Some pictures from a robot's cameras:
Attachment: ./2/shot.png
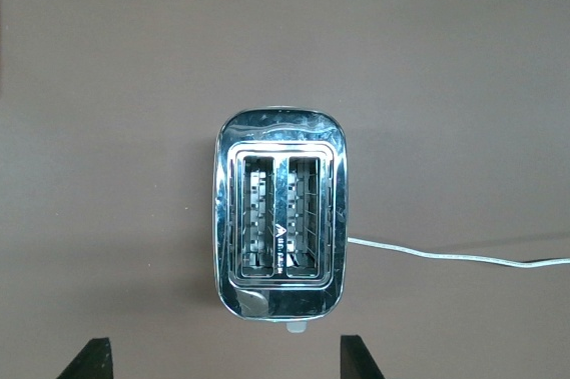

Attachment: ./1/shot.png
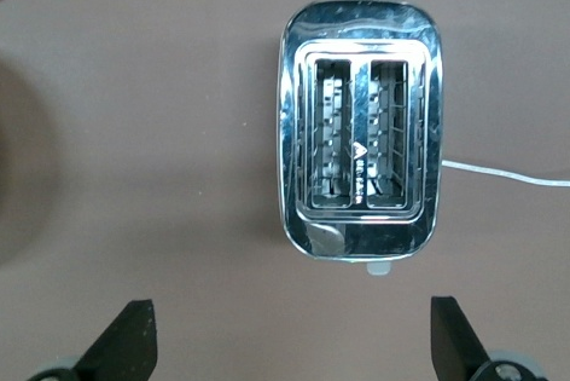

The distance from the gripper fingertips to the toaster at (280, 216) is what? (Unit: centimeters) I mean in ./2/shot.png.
28.7

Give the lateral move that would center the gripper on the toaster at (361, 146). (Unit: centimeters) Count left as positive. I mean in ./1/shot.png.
-4.8

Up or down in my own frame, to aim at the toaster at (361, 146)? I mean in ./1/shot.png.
up

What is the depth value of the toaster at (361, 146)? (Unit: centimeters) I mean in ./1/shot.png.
43.8

